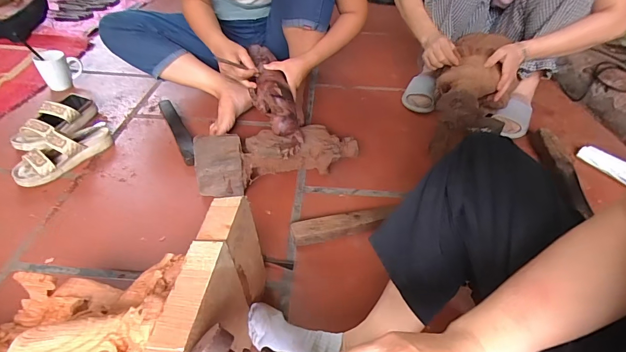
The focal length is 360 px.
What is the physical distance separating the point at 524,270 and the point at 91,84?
51.08 inches

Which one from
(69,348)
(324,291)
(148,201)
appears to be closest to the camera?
(69,348)

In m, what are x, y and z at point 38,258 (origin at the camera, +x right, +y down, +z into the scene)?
(-0.517, 0.156, 0.673)

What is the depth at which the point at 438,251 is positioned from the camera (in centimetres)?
49.1

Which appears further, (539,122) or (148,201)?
(539,122)

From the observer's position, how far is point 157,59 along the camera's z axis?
95.1 cm

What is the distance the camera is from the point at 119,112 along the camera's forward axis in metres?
1.046

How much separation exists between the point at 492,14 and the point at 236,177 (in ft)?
2.941

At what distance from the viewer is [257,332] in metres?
0.535

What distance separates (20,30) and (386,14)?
153.8 centimetres

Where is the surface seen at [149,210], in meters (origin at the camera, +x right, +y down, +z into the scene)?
(-0.360, 0.076, 0.784)

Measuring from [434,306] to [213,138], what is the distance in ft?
1.870

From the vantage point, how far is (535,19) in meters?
0.904

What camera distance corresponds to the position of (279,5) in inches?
34.77

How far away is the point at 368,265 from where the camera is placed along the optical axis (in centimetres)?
65.9

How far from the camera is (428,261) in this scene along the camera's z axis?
49.5cm

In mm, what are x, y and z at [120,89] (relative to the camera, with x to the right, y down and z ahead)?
(-618, -278, 1146)

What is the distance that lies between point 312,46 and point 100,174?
24.05 inches

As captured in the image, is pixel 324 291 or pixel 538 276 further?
pixel 324 291

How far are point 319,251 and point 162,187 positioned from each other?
398mm

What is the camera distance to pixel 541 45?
2.907 ft

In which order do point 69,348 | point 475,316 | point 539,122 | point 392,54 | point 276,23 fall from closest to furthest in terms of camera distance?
point 475,316 → point 69,348 → point 276,23 → point 539,122 → point 392,54
